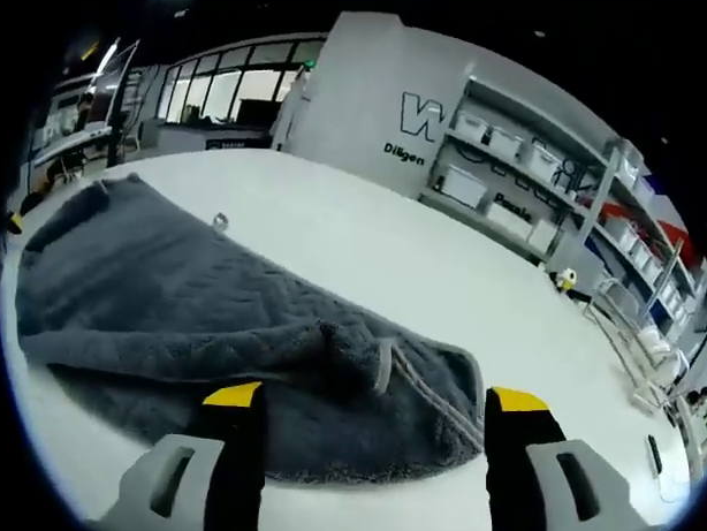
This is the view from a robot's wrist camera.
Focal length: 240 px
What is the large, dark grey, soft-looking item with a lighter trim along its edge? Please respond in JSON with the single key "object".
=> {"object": "towel"}
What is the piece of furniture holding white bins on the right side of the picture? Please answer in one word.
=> Shelf
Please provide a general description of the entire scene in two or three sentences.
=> A dark grey piece of fabric lies partly folded on a white tabletop, with two yellow-tipped black gripper fingers visible at the bottom of the view. Behind the table stand a white wall bearing dark lettering and shelves holding white bins. Windows and a work area are visible in the background on the left, beneath a dark ceiling.
Say how much deeper the white table near (425,270) sits than the spot at pixel (524,387). Use a full sentence.
=> The white table near (425,270) is farther from the camera than the spot at pixel (524,387) by 181 mm.
distance camera the spot at pixel (295,346)
Use a full sentence.
=> The scene depth at the spot at pixel (295,346) is 138 mm.
